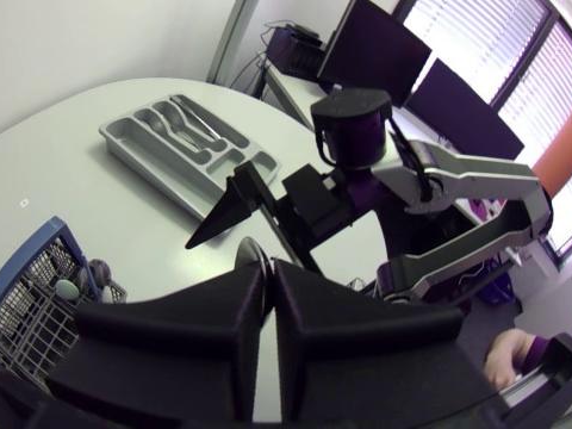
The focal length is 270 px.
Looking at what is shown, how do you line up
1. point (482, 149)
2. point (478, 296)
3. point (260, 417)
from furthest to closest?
point (478, 296) > point (482, 149) > point (260, 417)

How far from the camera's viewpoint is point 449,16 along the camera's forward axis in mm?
1495

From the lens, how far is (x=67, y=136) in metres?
0.455

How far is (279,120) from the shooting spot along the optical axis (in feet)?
2.929

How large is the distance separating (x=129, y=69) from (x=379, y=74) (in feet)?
3.842

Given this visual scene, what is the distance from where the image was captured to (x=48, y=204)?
354 mm

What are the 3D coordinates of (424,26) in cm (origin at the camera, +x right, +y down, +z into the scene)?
(121.3, -153.7, 164.5)

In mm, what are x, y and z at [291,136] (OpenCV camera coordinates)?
(19, -255, 860)

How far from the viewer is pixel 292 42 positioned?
3.640 feet

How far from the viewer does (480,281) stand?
1.554 m

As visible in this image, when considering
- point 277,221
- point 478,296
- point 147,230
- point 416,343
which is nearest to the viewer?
point 416,343

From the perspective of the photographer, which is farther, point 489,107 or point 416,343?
point 489,107

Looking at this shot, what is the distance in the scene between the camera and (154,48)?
743 mm

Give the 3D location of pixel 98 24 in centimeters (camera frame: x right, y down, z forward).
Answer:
(-50.5, -51.0, 46.1)

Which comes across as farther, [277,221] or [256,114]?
[256,114]

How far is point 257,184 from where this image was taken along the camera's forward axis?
258 mm

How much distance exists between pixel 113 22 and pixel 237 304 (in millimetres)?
861

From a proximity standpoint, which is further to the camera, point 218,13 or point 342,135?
point 218,13

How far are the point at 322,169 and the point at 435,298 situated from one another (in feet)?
5.486

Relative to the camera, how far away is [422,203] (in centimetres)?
24.4

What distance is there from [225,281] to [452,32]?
2605 mm

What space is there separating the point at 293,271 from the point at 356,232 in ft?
2.079

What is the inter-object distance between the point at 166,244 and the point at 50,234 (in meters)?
0.276
